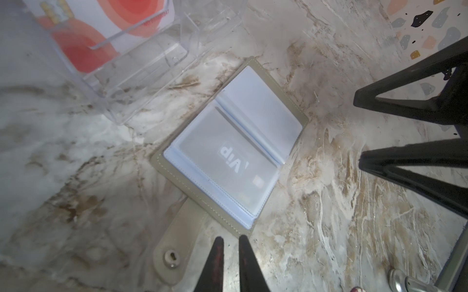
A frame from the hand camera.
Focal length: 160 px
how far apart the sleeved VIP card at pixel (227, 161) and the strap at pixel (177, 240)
Roughly 7.2 centimetres.

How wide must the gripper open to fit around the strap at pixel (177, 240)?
Roughly 2.5 centimetres.

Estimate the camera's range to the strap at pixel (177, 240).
Roughly 12.3 centimetres.

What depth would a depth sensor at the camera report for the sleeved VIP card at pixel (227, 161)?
Roughly 15.5 centimetres.

